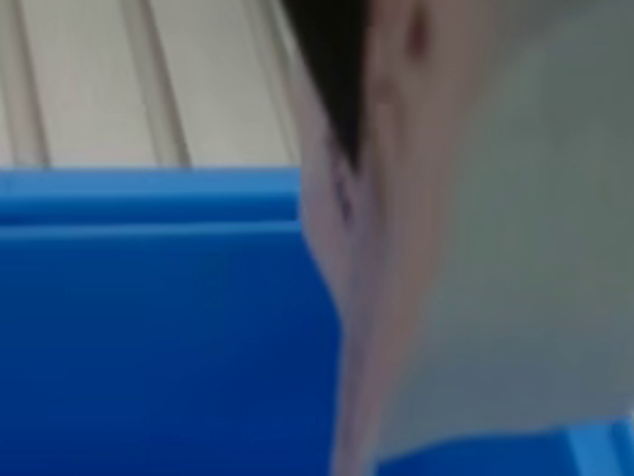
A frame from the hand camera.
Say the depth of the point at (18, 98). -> Around 450 mm.
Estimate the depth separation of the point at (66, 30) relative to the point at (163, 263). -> Around 189 mm.
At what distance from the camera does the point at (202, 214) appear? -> Around 275 mm.
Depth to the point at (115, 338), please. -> Around 295 mm.
